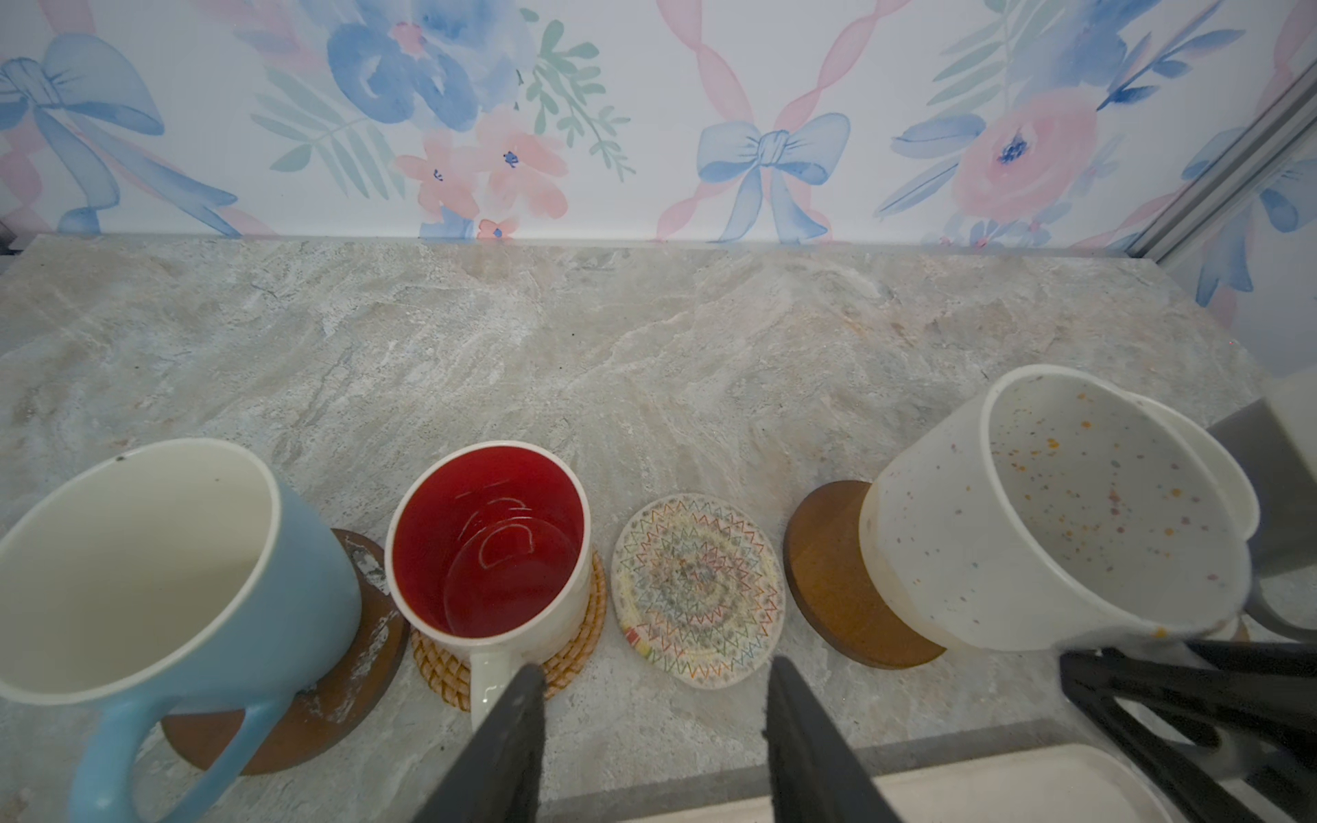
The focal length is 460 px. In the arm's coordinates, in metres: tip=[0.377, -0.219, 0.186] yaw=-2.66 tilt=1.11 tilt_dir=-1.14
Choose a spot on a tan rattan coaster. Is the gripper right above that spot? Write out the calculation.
Tan rattan coaster: at (582, 642)
Where the gripper would land: (612, 753)
Error right in the picture ~ -0.018 m
Error up in the picture ~ 0.047 m
Picture right, in the arm's axes = (cos(yaw), sin(yaw)) = (cos(-2.66), sin(-2.66)) = (-0.886, -0.463)
Picture up, in the arm's axes = (-sin(yaw), cos(yaw)) = (0.463, -0.886)
Move = error right * picture right + error up * picture up = -0.018 * (-0.886, -0.463) + 0.047 * (0.463, -0.886) = (0.038, -0.033) m
Goal = tip + move = (0.377, -0.219) + (0.038, -0.033) = (0.415, -0.252) m
Length of the move = sqrt(0.038**2 + (-0.033)**2) = 0.050 m
Lined up (within 0.02 m)? 0.050 >= 0.02, so no
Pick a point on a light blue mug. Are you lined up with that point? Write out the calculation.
Light blue mug: at (143, 569)
Where the gripper would land: (612, 753)
Error right in the picture ~ -0.194 m
Error up in the picture ~ 0.054 m
Picture right, in the arm's axes = (cos(yaw), sin(yaw)) = (cos(-2.66), sin(-2.66)) = (-0.886, -0.463)
Picture up, in the arm's axes = (-sin(yaw), cos(yaw)) = (0.463, -0.886)
Move = error right * picture right + error up * picture up = -0.194 * (-0.886, -0.463) + 0.054 * (0.463, -0.886) = (0.197, 0.042) m
Goal = tip + move = (0.377, -0.219) + (0.197, 0.042) = (0.574, -0.177) m
Length of the move = sqrt(0.197**2 + 0.042**2) = 0.201 m
Lined up (within 0.02 m)? 0.201 >= 0.02, so no
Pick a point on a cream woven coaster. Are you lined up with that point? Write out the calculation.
Cream woven coaster: at (697, 592)
Where the gripper would land: (612, 753)
Error right in the picture ~ 0.048 m
Error up in the picture ~ 0.072 m
Picture right, in the arm's axes = (cos(yaw), sin(yaw)) = (cos(-2.66), sin(-2.66)) = (-0.886, -0.463)
Picture up, in the arm's axes = (-sin(yaw), cos(yaw)) = (0.463, -0.886)
Move = error right * picture right + error up * picture up = 0.048 * (-0.886, -0.463) + 0.072 * (0.463, -0.886) = (-0.009, -0.086) m
Goal = tip + move = (0.377, -0.219) + (-0.009, -0.086) = (0.368, -0.305) m
Length of the move = sqrt((-0.009)**2 + (-0.086)**2) = 0.086 m
Lined up (within 0.02 m)? 0.086 >= 0.02, so no
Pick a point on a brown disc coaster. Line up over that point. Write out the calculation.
Brown disc coaster: at (343, 693)
Where the gripper would land: (612, 753)
Error right in the picture ~ -0.132 m
Error up in the picture ~ 0.023 m
Picture right, in the arm's axes = (cos(yaw), sin(yaw)) = (cos(-2.66), sin(-2.66)) = (-0.886, -0.463)
Picture up, in the arm's axes = (-sin(yaw), cos(yaw)) = (0.463, -0.886)
Move = error right * picture right + error up * picture up = -0.132 * (-0.886, -0.463) + 0.023 * (0.463, -0.886) = (0.128, 0.041) m
Goal = tip + move = (0.377, -0.219) + (0.128, 0.041) = (0.505, -0.178) m
Length of the move = sqrt(0.128**2 + 0.041**2) = 0.134 m
Lined up before moving (within 0.02 m)? 0.134 >= 0.02, so no
